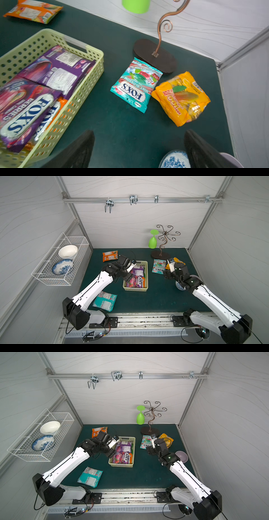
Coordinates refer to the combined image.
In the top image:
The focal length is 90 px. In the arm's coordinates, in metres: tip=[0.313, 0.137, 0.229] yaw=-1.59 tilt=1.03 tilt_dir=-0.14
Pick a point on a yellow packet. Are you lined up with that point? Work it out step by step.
Yellow packet: at (181, 99)
Where the gripper would land if lowered straight down: (124, 141)
Gap right in the image ~ 0.182 m
Gap up in the image ~ 0.117 m
Image right, in the arm's axes = (cos(yaw), sin(yaw)) = (cos(-1.59), sin(-1.59)) = (-0.019, -1.000)
Image up, in the arm's axes = (-sin(yaw), cos(yaw)) = (1.000, -0.019)
Move = gap right * image right + gap up * image up = 0.182 * (-0.019, -1.000) + 0.117 * (1.000, -0.019) = (0.114, -0.184) m
New position = tip + move = (0.313, 0.137) + (0.114, -0.184) = (0.427, -0.047) m
Distance to move = sqrt(0.114**2 + (-0.184)**2) = 0.216 m
Lined up (within 0.02 m)? 0.216 >= 0.02, so no
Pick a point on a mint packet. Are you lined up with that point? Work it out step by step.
Mint packet: at (136, 85)
Where the gripper would land if lowered straight down: (124, 141)
Gap right in the image ~ 0.031 m
Gap up in the image ~ 0.164 m
Image right, in the arm's axes = (cos(yaw), sin(yaw)) = (cos(-1.59), sin(-1.59)) = (-0.019, -1.000)
Image up, in the arm's axes = (-sin(yaw), cos(yaw)) = (1.000, -0.019)
Move = gap right * image right + gap up * image up = 0.031 * (-0.019, -1.000) + 0.164 * (1.000, -0.019) = (0.163, -0.034) m
New position = tip + move = (0.313, 0.137) + (0.163, -0.034) = (0.476, 0.103) m
Distance to move = sqrt(0.163**2 + (-0.034)**2) = 0.167 m
Lined up (within 0.02 m)? 0.167 >= 0.02, so no
